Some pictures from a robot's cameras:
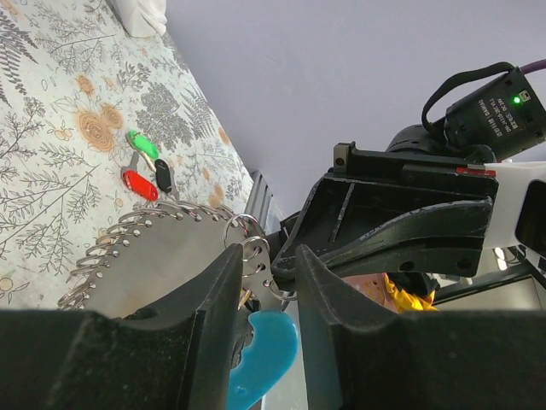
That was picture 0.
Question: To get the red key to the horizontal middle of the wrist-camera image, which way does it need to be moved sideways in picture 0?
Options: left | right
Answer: right

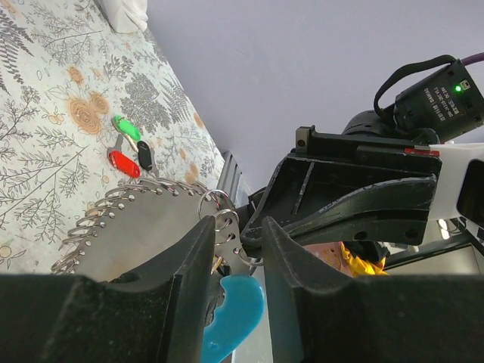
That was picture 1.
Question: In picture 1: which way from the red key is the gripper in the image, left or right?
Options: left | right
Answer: right

